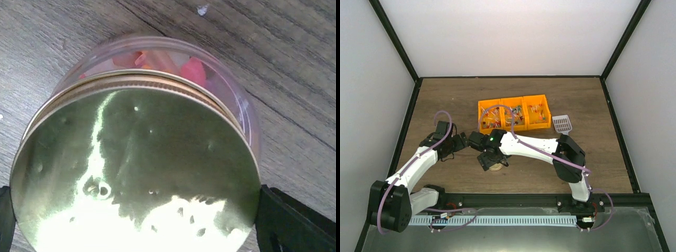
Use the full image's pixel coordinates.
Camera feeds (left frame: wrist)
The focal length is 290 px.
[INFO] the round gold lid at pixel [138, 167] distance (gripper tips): 1.6 centimetres
